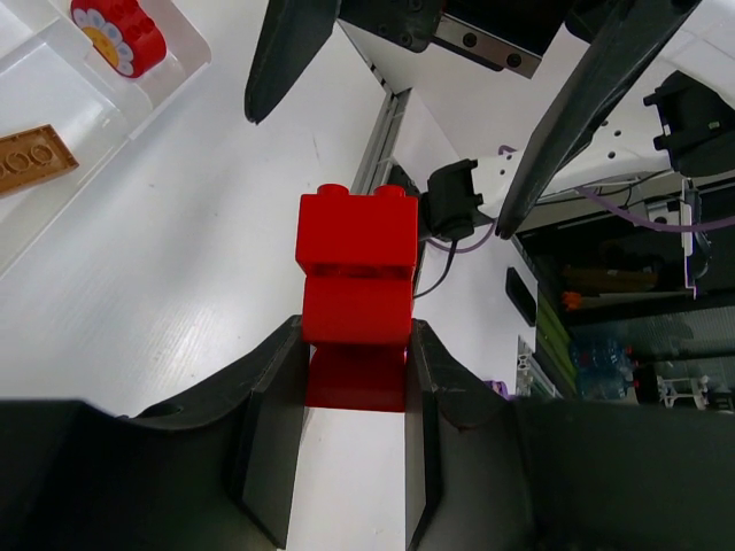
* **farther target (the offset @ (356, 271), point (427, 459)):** The offset @ (356, 271)
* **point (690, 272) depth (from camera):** 71.2cm
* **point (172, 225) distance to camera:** 38.2cm
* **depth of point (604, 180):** 47.5cm
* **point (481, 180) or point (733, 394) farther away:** Point (733, 394)
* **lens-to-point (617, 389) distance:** 422.1cm
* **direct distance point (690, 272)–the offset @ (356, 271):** 78.4cm
